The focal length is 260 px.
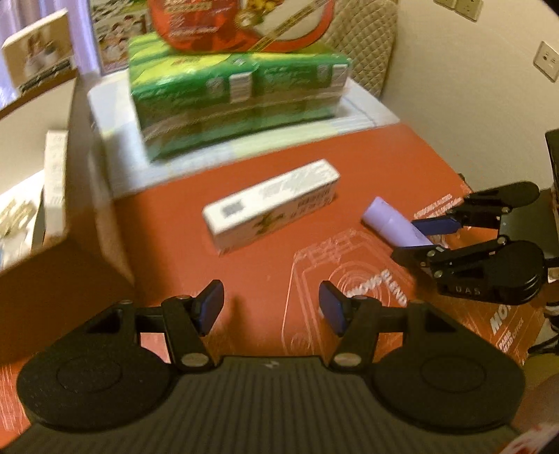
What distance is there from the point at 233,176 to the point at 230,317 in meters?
0.149

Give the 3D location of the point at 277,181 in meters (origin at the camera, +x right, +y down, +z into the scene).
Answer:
(0.005, -0.035, 0.225)

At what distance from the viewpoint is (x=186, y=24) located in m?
0.212

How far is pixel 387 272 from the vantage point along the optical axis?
8.86 inches

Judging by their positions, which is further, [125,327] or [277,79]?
[277,79]

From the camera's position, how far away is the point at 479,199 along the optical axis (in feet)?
0.606

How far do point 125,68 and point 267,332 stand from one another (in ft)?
1.843

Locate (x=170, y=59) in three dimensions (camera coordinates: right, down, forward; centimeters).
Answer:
(-11.5, -18.5, 23.8)

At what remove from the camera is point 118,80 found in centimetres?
39.1

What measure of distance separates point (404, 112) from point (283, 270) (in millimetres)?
907

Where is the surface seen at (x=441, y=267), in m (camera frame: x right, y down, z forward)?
(0.130, 0.035, 0.167)

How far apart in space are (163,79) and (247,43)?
0.346 feet

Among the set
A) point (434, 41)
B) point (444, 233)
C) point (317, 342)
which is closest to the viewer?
point (317, 342)

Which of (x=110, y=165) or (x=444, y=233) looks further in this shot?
(x=110, y=165)

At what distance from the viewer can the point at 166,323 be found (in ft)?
0.256

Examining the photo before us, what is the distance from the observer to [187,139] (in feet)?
0.884

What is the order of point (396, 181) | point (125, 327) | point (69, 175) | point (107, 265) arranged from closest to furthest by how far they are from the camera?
point (125, 327) → point (69, 175) → point (107, 265) → point (396, 181)

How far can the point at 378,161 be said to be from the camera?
12.35 inches

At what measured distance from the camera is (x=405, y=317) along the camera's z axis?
0.082 meters

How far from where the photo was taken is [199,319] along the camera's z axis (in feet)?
0.317

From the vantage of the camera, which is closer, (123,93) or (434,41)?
(123,93)

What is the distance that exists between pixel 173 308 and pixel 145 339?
0.117 metres

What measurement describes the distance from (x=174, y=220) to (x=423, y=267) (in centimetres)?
22.8
